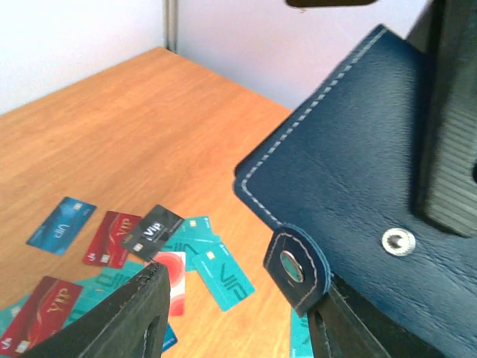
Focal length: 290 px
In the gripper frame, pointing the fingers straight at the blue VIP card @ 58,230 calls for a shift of 253 mm to the left and 172 mm down.
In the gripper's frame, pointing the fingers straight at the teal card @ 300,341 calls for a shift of 77 mm to the right and 269 mm down.
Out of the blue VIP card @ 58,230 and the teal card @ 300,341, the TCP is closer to the teal card.
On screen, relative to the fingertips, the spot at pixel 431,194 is higher.
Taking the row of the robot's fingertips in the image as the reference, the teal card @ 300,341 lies below it.
